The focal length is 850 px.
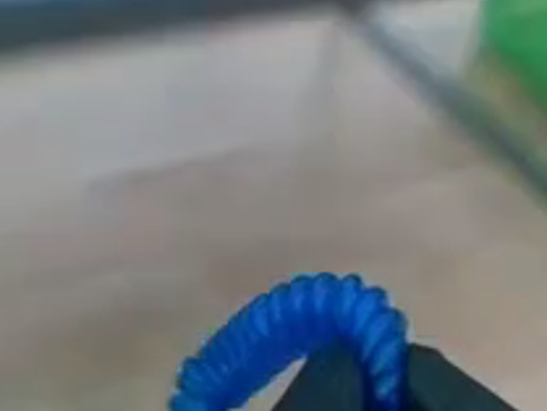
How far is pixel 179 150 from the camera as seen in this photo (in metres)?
0.329

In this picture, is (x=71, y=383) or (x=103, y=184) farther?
(x=103, y=184)

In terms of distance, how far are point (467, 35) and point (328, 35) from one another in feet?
0.238

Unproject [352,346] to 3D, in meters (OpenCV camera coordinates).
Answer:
(0.010, 0.017, 0.103)

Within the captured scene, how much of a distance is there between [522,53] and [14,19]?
30.6 centimetres

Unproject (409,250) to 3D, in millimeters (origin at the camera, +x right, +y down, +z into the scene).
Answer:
(49, 16, 302)

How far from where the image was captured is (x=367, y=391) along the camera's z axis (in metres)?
0.095

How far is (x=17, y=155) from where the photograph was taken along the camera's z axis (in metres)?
0.316

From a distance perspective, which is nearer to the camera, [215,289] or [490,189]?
[215,289]

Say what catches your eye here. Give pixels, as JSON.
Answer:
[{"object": "blue coiled band", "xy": [289, 339]}]

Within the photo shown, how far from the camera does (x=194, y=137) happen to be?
0.338 m

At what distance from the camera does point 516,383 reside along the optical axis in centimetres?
26.0

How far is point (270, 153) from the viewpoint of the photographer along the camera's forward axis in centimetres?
33.5

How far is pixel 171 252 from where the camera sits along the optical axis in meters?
0.286

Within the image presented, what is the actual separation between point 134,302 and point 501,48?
0.234 m

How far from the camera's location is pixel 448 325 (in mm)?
276

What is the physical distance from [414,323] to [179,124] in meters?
0.129

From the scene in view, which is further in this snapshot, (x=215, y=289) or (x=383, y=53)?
(x=383, y=53)
